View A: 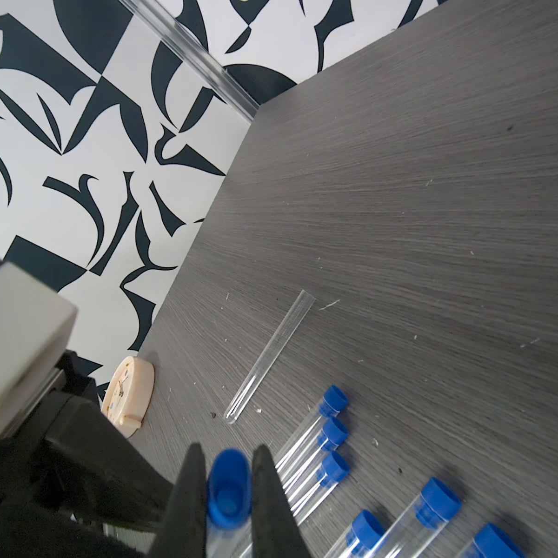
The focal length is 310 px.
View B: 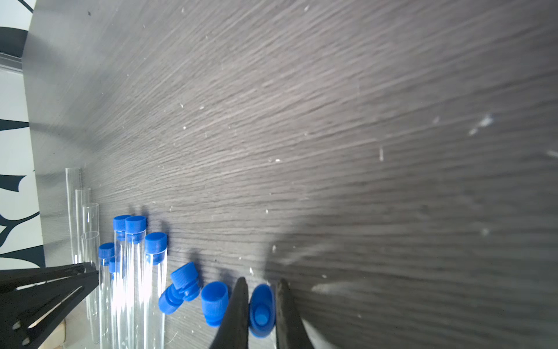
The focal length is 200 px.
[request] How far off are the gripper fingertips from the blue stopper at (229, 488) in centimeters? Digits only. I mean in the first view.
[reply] 2.1
